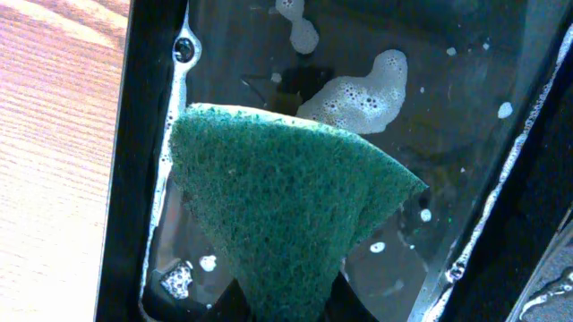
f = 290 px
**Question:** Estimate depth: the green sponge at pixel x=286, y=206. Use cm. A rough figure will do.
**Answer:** About 7cm from the camera.

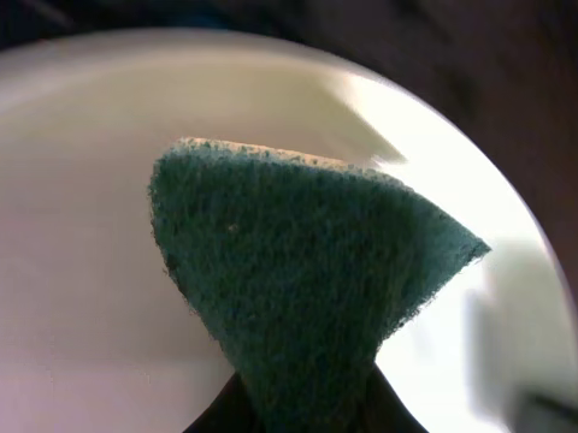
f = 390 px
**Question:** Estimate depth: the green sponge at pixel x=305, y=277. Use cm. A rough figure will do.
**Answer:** About 6cm from the camera.

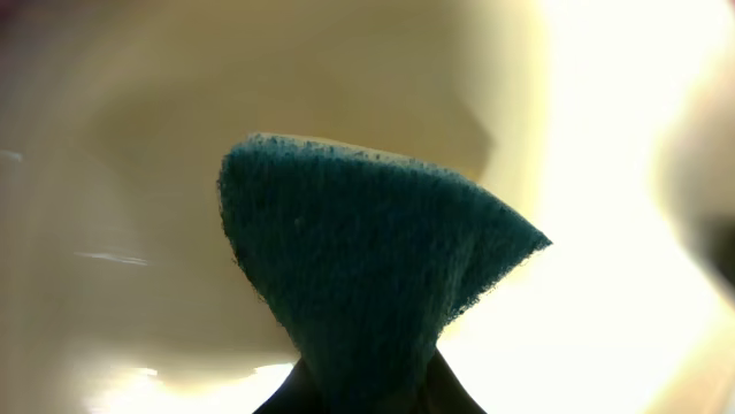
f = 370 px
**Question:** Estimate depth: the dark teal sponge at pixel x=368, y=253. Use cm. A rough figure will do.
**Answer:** About 6cm from the camera.

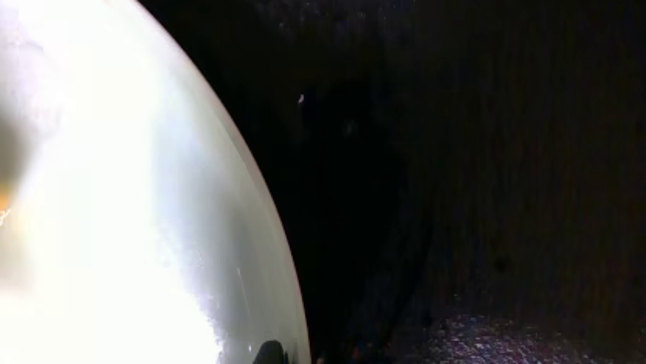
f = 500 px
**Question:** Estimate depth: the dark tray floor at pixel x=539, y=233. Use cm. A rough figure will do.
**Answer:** About 10cm from the camera.

